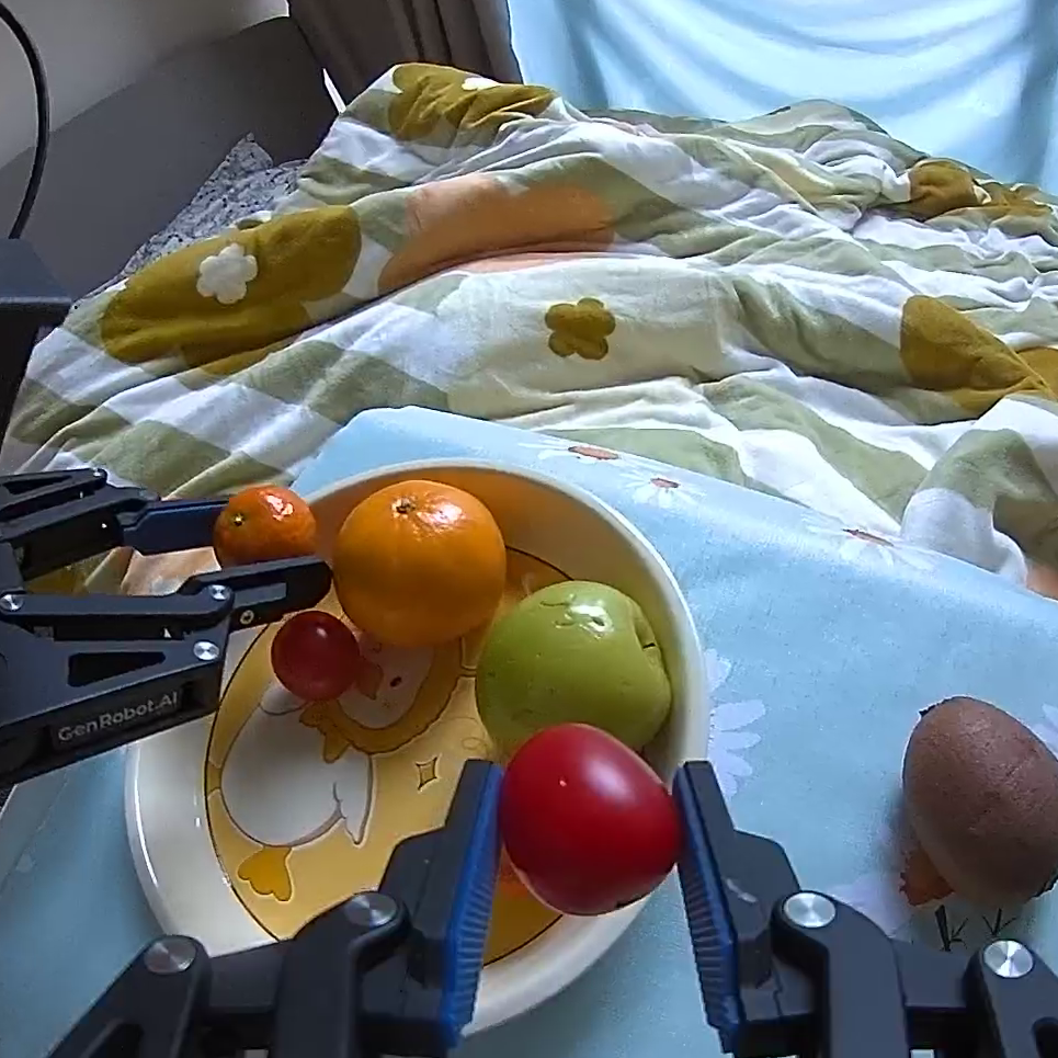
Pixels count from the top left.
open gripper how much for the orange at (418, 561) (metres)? roughly 0.056 m
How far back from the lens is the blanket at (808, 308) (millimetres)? Around 548 mm.
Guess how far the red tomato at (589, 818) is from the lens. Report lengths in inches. About 4.0 in.
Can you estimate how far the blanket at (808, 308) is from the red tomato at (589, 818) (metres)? They're about 0.583 m apart.
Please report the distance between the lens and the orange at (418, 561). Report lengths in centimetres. 19.9 cm, roughly.
